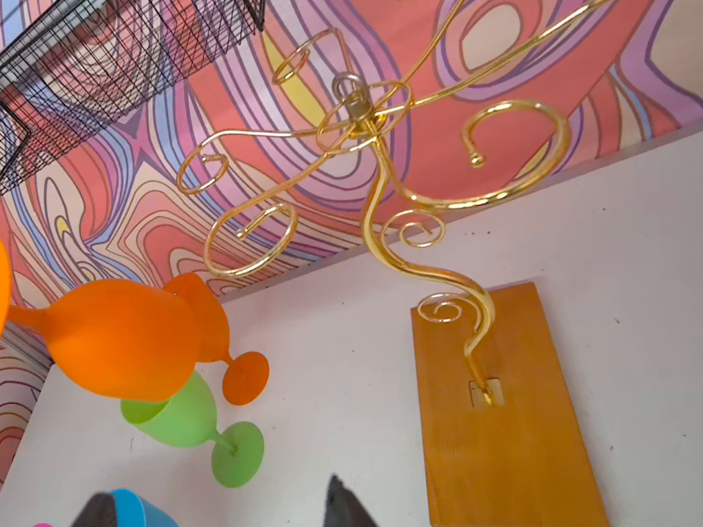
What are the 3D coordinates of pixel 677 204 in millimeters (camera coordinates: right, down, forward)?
(296, -55, 560)

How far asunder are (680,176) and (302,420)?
0.453 m

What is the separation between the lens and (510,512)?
0.418 m

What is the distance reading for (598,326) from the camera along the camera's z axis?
50.9 centimetres

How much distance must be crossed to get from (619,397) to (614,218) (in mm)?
188

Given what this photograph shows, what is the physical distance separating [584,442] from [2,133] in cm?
74.1

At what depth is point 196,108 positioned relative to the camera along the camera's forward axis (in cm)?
56.6

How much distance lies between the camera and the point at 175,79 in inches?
20.98

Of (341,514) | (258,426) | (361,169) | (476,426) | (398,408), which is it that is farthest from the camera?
(361,169)

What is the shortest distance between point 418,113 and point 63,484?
0.716 m

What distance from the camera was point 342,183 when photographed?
2.160 feet

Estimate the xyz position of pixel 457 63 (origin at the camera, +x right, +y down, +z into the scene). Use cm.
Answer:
(10.7, -20.8, 56.6)

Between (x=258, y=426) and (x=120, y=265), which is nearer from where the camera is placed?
(x=258, y=426)

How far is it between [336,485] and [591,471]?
37.3cm

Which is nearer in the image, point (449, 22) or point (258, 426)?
point (449, 22)

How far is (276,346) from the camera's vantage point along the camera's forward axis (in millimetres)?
644

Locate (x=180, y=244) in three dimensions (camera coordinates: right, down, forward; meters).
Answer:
(-0.278, -0.029, 0.713)

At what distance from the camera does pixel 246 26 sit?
507mm

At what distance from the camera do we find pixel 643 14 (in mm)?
554

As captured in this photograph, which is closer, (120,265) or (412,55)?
(412,55)

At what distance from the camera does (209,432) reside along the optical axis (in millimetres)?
485

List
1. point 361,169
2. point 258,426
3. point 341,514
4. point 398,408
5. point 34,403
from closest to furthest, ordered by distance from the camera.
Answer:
point 341,514
point 398,408
point 258,426
point 361,169
point 34,403

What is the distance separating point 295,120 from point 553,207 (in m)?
0.309
